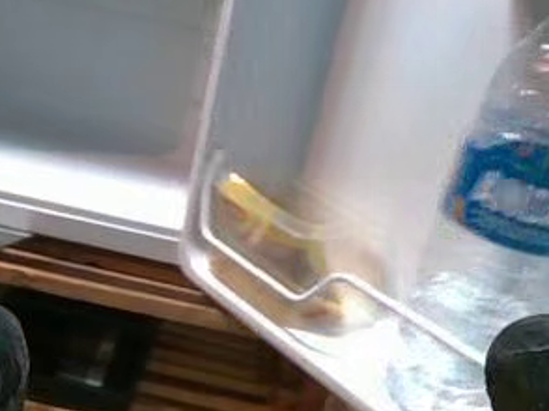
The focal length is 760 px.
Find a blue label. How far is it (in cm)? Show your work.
Pixel: (523, 195)
Edges: (502, 245), (544, 145)
Size in the image = √((544 − 502)² + (245 − 145)²) = 108 px
Real size ≈ 4.1 cm
Distance from the camera = focal length × real size / size in the image = 760 × 4.1 / 108 = 28.9 cm
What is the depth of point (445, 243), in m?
0.32
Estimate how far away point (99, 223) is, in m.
0.62
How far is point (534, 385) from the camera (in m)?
0.09
